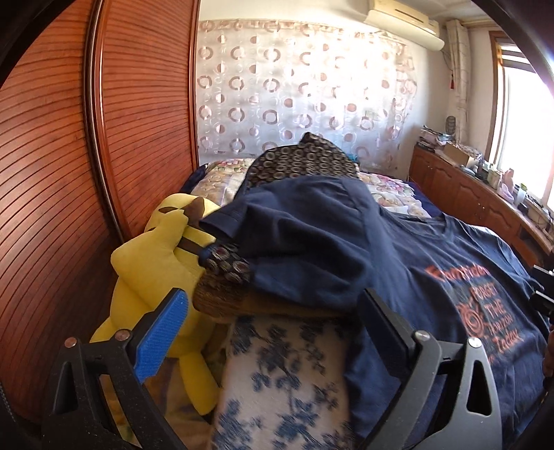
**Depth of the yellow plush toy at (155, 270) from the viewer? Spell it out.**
Thirty centimetres

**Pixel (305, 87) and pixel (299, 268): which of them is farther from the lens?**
Pixel (305, 87)

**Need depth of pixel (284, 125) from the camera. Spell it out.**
One hundred seventy-seven centimetres

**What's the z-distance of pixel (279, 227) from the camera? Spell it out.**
Twenty centimetres

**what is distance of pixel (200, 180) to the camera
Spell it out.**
One hundred three centimetres

